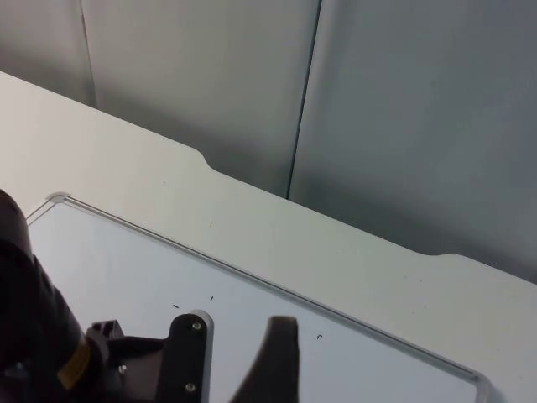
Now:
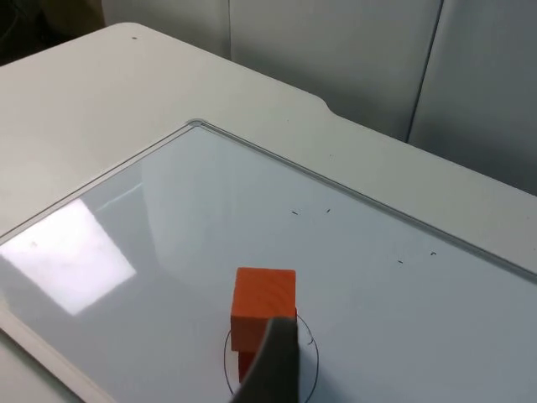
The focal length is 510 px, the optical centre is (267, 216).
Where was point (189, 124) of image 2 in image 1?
[50, 201]
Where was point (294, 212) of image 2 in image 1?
[174, 306]
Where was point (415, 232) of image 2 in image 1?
[301, 313]
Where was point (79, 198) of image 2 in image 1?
out of view
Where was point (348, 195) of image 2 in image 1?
[232, 274]
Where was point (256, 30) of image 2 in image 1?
[120, 75]
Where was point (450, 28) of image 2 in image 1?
[320, 90]
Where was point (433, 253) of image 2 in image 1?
[319, 336]
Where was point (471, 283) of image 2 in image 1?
[357, 368]
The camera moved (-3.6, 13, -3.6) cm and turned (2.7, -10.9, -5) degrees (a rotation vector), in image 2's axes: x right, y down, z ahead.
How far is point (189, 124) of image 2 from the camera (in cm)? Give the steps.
Match in image 1: (50, 201)
Lens distortion: small
Corrected for the turn = (50, 201) rotated by (-2.7, 10.9, 5) degrees = (158, 212)
Parallax in y = 212 − 124 = 88 px
Pixels from centre = 212 − 216 = -4 px
Depth = (focal length × move down − pixels from centre × move ahead) ÷ parallax = (510 × 13 − (-4) × (-3.6)) ÷ 88 = (6630 − 14.4) ÷ 88 = 6615.6 ÷ 88 = 75.2 cm
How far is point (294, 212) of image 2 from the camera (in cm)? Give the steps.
Match in image 1: (174, 306)
Lens distortion: small
Corrected for the turn = (174, 306) rotated by (-2.7, 10.9, 5) degrees = (263, 325)
Parallax in y = 325 − 212 = 113 px
Pixels from centre = 325 − 216 = 109 px
Depth = (focal length × move down − pixels from centre × move ahead) ÷ parallax = (510 × 13 − 109 × (-3.6)) ÷ 113 = (6630 − (-392.4)) ÷ 113 = 7022.4 ÷ 113 = 62.1 cm
